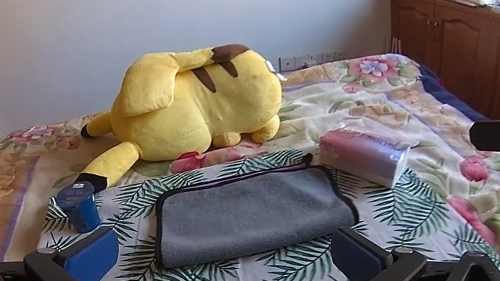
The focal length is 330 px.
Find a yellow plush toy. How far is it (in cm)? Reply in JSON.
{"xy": [175, 105], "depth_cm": 67.8}
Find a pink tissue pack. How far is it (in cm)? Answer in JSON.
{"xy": [375, 157], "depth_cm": 52.2}
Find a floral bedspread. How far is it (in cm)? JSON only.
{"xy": [459, 199], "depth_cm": 49.4}
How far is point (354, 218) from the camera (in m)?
0.45
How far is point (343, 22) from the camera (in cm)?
171.6
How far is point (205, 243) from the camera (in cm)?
44.7
